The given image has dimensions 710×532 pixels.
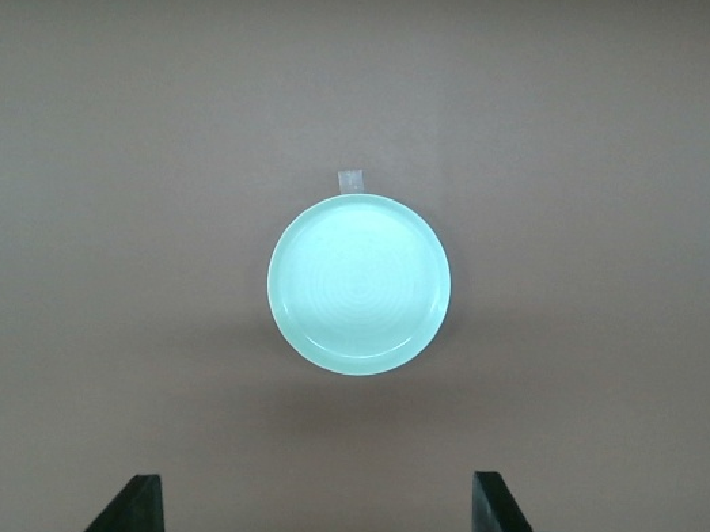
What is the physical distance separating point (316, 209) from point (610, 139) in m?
0.30

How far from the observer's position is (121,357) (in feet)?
1.83

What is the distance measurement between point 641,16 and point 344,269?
1.256 ft

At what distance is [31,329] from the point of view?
55.5cm

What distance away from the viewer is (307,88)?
532mm

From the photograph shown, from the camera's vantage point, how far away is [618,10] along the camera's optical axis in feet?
1.71

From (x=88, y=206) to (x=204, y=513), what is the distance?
1.162 feet

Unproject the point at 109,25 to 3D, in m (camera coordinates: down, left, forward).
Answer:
(-0.240, 0.245, 0.529)

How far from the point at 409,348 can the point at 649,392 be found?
0.858ft

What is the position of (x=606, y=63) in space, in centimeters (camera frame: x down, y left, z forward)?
(-20.0, -24.8, 52.5)

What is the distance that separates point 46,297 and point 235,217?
221 millimetres

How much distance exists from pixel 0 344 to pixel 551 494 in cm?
61.9

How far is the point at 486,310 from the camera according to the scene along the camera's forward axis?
21.53 inches

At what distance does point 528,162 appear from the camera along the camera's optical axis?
0.53 m

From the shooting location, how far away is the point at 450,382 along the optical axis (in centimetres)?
55.3

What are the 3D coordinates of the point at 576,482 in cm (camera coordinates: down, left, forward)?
(23.5, -24.0, 56.0)

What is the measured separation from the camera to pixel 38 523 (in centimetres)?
57.3

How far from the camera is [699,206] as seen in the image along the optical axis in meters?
0.54
